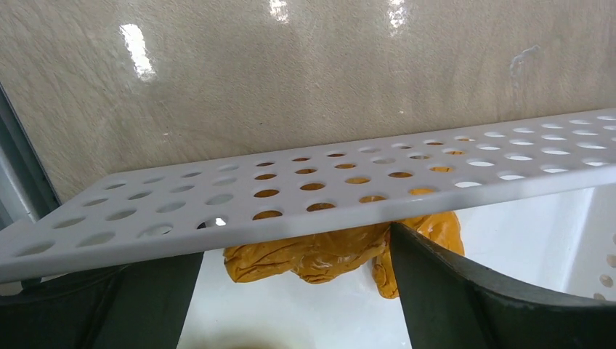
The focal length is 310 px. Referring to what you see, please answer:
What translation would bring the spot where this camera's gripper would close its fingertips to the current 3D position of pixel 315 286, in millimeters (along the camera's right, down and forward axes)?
(9, 41, 37)

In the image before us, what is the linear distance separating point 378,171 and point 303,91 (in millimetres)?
58

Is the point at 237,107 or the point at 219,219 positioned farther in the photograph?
the point at 237,107

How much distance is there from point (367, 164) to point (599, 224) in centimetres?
18.0

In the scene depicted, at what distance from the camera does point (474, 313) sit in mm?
71

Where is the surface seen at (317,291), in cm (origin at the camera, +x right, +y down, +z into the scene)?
(0.3, 6.9, 18.7)

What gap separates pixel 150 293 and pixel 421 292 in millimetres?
87

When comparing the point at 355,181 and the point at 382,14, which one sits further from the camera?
the point at 382,14

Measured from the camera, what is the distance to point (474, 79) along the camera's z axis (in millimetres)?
157

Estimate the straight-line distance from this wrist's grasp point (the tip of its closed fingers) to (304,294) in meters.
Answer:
0.059

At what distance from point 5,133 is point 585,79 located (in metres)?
0.281

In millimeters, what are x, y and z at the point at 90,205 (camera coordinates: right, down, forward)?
(-78, 10, 109)

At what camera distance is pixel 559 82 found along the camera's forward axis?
0.542ft

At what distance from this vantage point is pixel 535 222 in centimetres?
19.6

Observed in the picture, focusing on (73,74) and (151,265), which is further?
(73,74)

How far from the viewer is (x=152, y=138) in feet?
0.464

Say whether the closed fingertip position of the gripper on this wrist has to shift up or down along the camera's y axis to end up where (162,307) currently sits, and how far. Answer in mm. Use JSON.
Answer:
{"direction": "down", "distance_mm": 20}

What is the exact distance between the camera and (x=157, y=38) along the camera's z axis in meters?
0.128

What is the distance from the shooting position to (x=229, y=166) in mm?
137

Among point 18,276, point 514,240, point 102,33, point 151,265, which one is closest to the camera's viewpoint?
point 18,276

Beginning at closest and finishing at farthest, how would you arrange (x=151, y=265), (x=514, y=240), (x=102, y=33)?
(x=151, y=265) < (x=102, y=33) < (x=514, y=240)

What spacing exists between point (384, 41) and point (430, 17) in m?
0.024

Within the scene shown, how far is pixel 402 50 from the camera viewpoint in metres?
0.146

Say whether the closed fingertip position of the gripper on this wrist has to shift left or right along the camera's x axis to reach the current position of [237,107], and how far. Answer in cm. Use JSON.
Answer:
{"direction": "left", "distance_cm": 2.7}

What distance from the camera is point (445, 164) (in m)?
0.109

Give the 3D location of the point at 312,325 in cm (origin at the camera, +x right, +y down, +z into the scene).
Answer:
(0.0, 9.4, 19.6)

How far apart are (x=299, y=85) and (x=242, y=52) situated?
0.029 m
